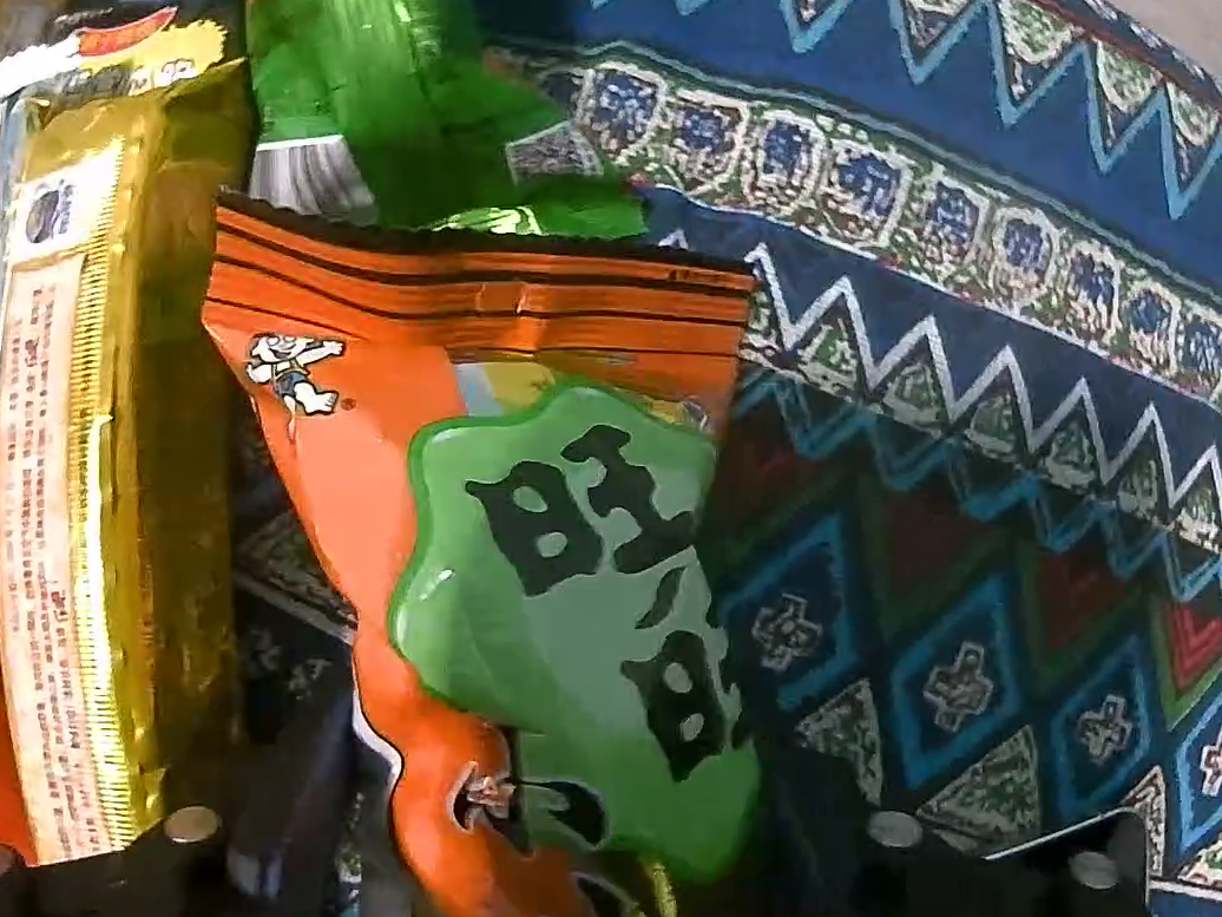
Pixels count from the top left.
What gripper opening do I need for the green label seen at (556, 637)? Tell me briefly. -> Looks like 3.7 centimeters.
What's the camera depth reading for the green label seen at (556, 637)? Tell me briefly. -> Around 8.0 centimeters.
What distance is there between the blue patterned cloth seen at (1098, 475) and the green label seen at (556, 637)? Tell me briefly. -> Around 11.6 centimeters.
